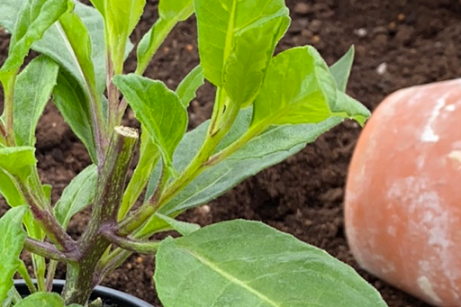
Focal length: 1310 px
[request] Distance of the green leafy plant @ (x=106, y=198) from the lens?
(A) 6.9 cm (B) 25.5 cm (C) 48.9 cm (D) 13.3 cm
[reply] C
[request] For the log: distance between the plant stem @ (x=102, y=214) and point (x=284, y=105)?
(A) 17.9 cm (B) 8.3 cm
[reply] B
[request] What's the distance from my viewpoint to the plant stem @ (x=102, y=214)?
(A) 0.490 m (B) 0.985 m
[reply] A
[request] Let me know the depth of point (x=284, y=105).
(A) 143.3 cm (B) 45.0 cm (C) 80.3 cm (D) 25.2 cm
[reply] B
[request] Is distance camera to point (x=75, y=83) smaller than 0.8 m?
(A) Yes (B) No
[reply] A
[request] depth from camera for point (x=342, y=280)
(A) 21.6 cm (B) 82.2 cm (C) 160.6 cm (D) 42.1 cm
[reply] D
